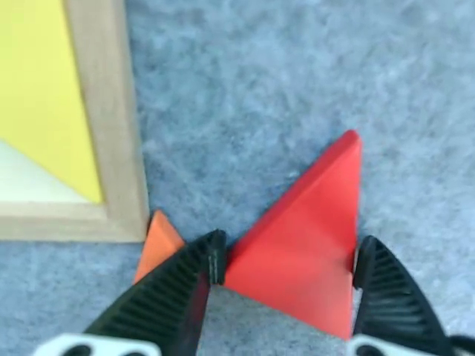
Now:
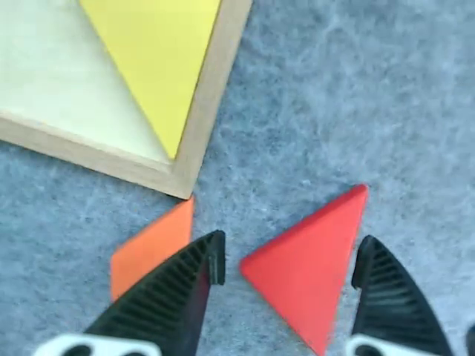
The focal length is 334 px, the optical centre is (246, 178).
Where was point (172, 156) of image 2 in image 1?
[99, 201]
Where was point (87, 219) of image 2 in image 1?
[42, 283]
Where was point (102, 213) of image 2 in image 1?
[55, 273]
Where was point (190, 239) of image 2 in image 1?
hidden
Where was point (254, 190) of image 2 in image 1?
[228, 201]
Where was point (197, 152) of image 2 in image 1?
[129, 184]
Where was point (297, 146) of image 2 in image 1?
[268, 133]
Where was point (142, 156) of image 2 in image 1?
[64, 204]
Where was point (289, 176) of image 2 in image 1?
[268, 174]
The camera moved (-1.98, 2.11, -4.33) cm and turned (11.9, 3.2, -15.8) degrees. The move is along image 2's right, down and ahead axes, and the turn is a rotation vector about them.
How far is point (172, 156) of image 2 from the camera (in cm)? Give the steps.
Match in image 1: (99, 201)
Lens distortion: small
Without the rotation = (99, 201) rotated by (-11.9, -3.2, 15.8) degrees = (62, 227)
Disparity in x = 62 - 172 = -110 px
Pixels from centre = 62 - 246 = -184 px
Depth = (focal length × move right - pixels from centre × move ahead) / disparity = (334 × (-1.98) - (-184) × (-4.33)) / (-110) = (-661.32 - 796.72) / (-110) = -1458.04 / (-110) = 13.3 cm
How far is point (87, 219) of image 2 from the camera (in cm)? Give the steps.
Match in image 1: (42, 283)
Lens distortion: small
Without the rotation = (42, 283) rotated by (-11.9, -3.2, 15.8) degrees = (-35, 299)
Disparity in x = -35 - 87 = -122 px
Pixels from centre = -35 - 246 = -281 px
Depth = (focal length × move right - pixels from centre × move ahead) / disparity = (334 × (-1.98) - (-281) × (-4.33)) / (-122) = (-661.32 - 1216.73) / (-122) = -1878.05 / (-122) = 15.4 cm
